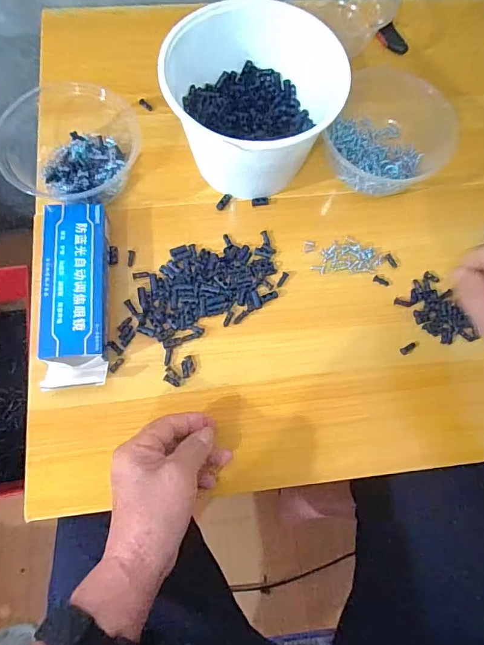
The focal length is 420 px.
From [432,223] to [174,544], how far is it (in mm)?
398

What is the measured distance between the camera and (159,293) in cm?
42.6

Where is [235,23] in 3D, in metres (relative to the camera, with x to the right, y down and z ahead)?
(-0.007, -0.284, 0.401)

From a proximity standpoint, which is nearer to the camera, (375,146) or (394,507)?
(394,507)

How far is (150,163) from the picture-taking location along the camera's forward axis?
47.7cm

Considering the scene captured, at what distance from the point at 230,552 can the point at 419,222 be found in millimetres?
673

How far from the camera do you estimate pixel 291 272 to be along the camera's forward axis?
1.443ft

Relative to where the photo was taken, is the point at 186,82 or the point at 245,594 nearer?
the point at 186,82

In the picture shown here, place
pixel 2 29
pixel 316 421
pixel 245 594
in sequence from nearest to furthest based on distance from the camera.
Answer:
pixel 316 421, pixel 2 29, pixel 245 594

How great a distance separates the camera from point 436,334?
42.4 cm

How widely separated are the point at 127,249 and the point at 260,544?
2.105 feet

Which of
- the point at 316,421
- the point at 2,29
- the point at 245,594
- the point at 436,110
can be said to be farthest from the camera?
the point at 245,594

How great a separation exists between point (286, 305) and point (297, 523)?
1.853 feet

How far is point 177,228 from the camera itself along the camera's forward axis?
17.78 inches

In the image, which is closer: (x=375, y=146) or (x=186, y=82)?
(x=186, y=82)

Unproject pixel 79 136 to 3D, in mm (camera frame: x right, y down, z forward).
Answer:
(-180, -206, 470)

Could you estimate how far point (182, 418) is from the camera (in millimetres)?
365

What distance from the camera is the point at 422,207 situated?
1.500ft

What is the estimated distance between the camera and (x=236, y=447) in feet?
1.28

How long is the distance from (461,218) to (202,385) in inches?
13.17

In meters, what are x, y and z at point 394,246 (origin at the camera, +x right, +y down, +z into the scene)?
(0.163, -0.081, 0.454)

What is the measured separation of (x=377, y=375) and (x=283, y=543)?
0.55m

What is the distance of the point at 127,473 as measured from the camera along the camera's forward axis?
0.32m
